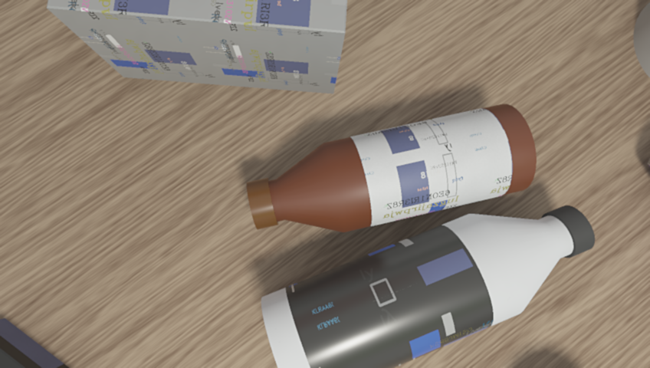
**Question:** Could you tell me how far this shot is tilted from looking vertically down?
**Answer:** approx. 8°

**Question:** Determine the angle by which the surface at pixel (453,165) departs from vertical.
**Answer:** approx. 78°

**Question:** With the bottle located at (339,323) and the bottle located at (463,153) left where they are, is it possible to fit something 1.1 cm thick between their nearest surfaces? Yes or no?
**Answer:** no

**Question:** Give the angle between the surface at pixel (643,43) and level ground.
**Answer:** approx. 88°

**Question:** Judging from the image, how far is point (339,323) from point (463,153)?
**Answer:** approx. 11.7 cm

